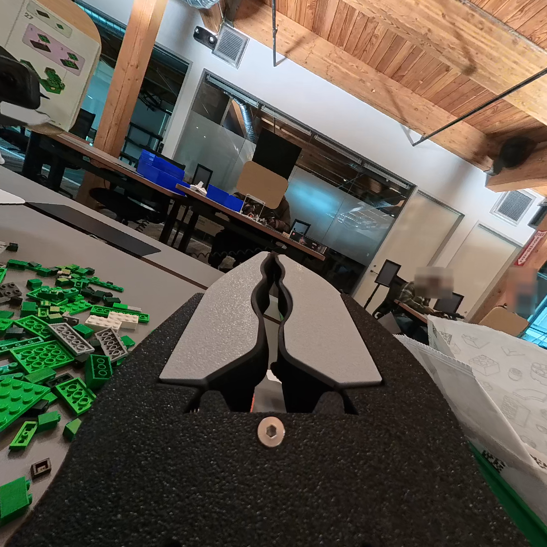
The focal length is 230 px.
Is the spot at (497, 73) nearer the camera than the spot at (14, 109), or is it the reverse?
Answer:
The spot at (14, 109)
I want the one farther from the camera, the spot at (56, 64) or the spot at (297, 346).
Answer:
The spot at (56, 64)
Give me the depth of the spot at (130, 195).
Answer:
90.0 inches
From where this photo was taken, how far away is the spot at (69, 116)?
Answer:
16.4 inches
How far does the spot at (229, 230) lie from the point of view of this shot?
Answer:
76.3 inches
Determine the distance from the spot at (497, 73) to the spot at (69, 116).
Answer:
140.2 inches
